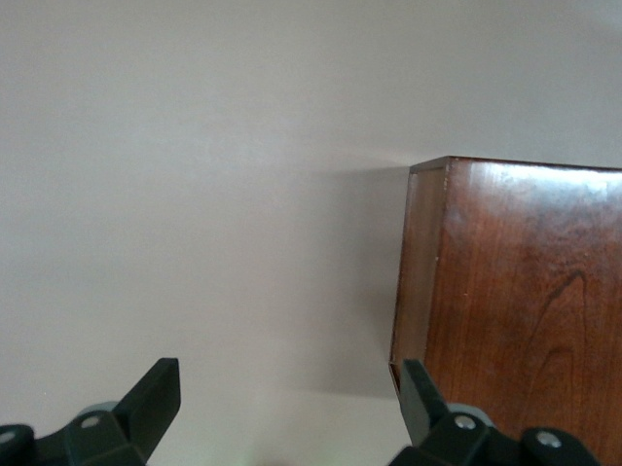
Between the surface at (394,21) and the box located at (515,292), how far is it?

Close to 44.6 cm.

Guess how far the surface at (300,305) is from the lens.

Roughly 65.4 cm from the viewpoint.

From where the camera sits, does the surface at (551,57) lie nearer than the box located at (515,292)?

no

